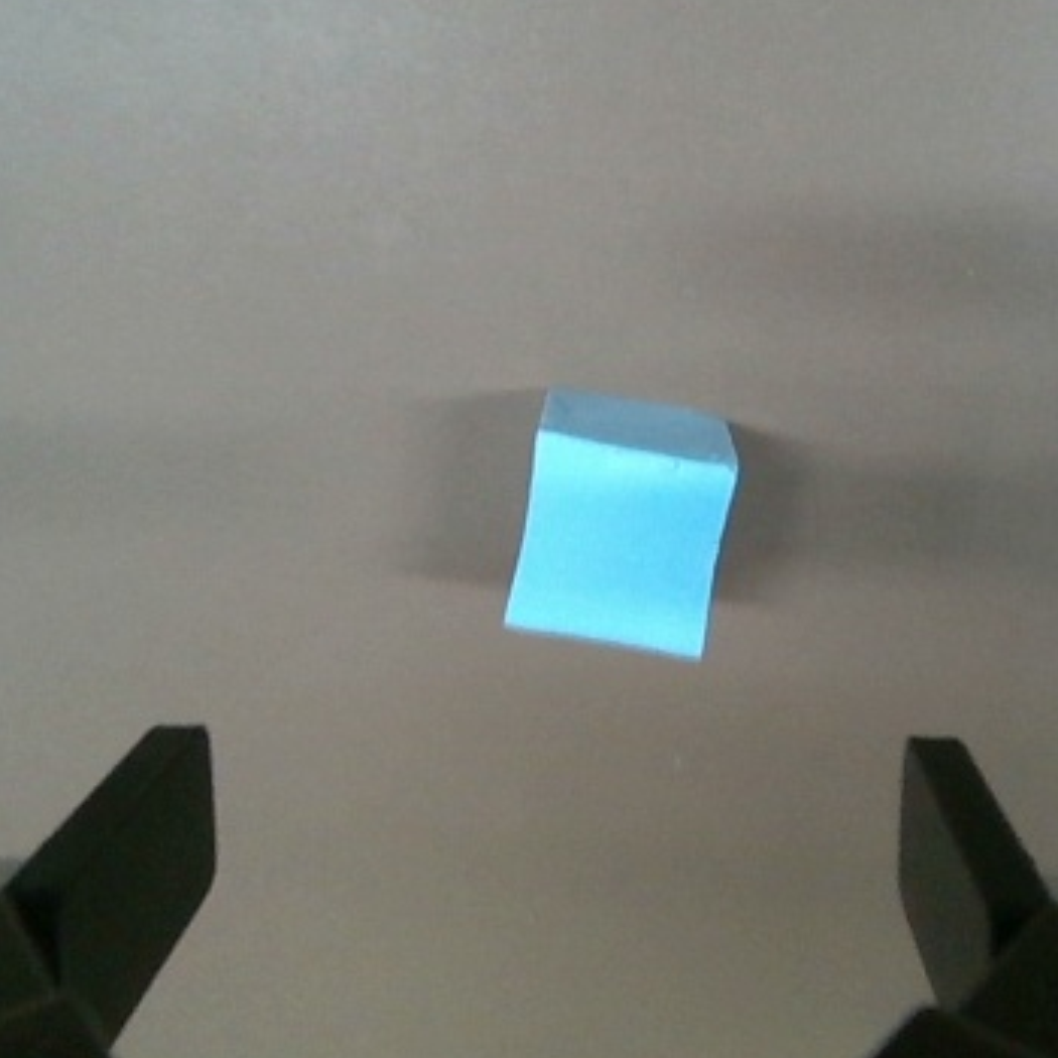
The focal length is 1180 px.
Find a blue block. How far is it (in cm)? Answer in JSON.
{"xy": [633, 482], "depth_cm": 33.1}
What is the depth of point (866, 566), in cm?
39.9
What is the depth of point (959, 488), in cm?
39.4
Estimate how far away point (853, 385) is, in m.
0.387
